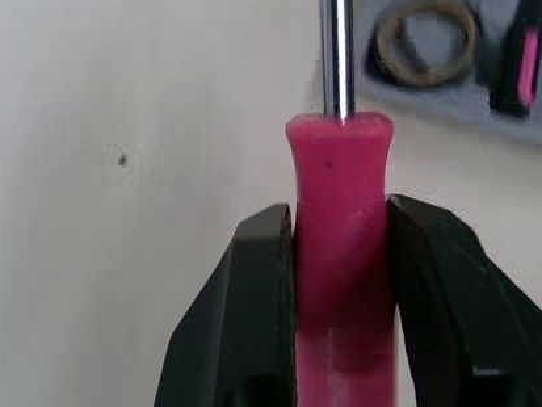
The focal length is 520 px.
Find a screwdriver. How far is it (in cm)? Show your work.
Pixel: (347, 355)
Endpoints: (296, 166), (385, 165)
Size in pixels = √((385 − 296)² + (166 − 165)²) = 89 px
Actual size ≈ 1.6 cm
Depth = focal length × actual size ÷ size in pixels = 520 × 1.6 ÷ 89 = 9.3 cm
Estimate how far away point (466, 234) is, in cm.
7.7
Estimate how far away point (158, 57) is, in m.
0.25
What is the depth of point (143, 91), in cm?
25.1
